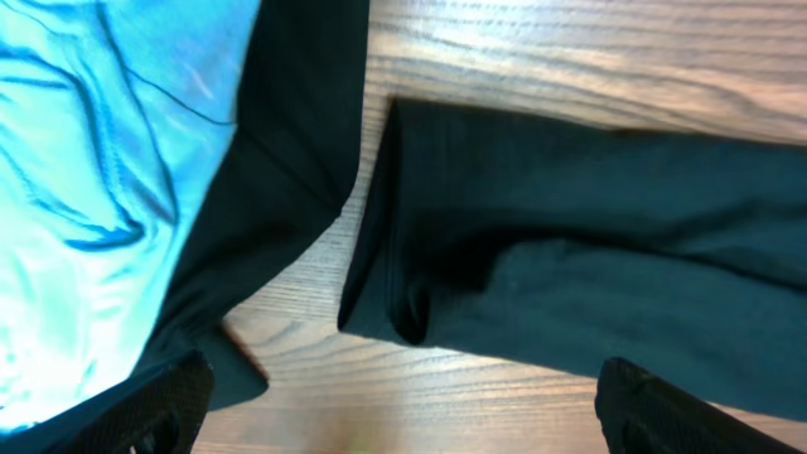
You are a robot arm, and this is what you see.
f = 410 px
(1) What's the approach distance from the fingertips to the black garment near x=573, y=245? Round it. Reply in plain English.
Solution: The fingertips would draw level with the black garment near x=573, y=245 after a forward move of 12 cm.
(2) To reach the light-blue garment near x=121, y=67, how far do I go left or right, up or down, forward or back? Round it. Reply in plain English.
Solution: The end effector reaches the light-blue garment near x=121, y=67 with its fingertips after moving 11 cm to the left, 6 cm up and 9 cm forward.
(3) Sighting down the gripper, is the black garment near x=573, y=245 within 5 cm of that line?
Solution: Nope.
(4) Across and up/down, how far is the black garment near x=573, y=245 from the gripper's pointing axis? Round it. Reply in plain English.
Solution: Aligning the claw with the black garment near x=573, y=245 in the gripper frame takes 9 cm to the right and 3 cm down.
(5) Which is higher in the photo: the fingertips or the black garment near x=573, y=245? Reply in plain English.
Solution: In the photo, the black garment near x=573, y=245 appears higher than the fingertips.
